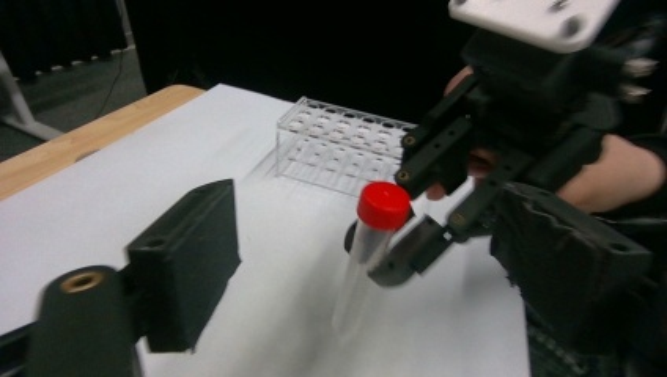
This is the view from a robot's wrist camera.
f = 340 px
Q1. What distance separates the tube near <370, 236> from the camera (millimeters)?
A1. 146 mm.

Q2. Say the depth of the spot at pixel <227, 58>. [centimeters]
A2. 125.7 cm.

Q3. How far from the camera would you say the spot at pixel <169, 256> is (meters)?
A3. 0.066 m.

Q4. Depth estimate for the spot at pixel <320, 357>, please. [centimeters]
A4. 25.2 cm.

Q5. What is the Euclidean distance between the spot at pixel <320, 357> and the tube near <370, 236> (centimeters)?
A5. 15.0 cm.

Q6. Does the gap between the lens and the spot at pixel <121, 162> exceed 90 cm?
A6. Nope.

